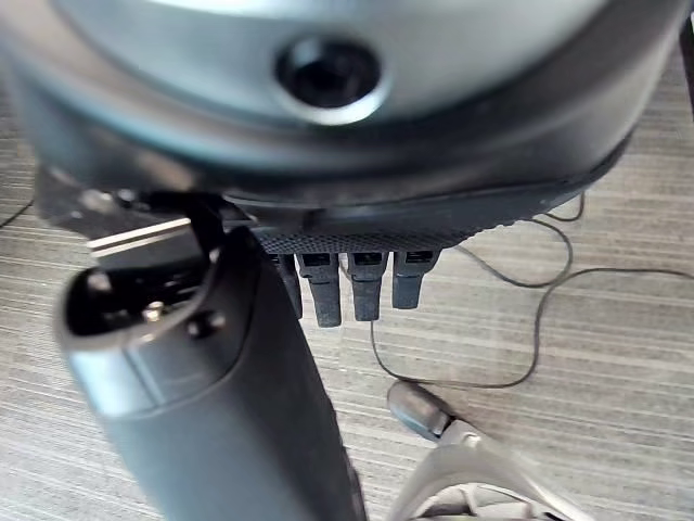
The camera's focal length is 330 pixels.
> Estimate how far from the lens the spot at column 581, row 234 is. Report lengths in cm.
65.0 centimetres.
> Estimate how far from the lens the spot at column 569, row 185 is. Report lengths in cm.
6.4 centimetres.
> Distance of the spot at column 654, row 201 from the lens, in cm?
64.1 centimetres.
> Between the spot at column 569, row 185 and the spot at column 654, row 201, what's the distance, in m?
0.814 metres.
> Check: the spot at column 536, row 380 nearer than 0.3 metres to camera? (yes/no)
No.
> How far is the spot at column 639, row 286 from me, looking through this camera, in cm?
61.2 centimetres.
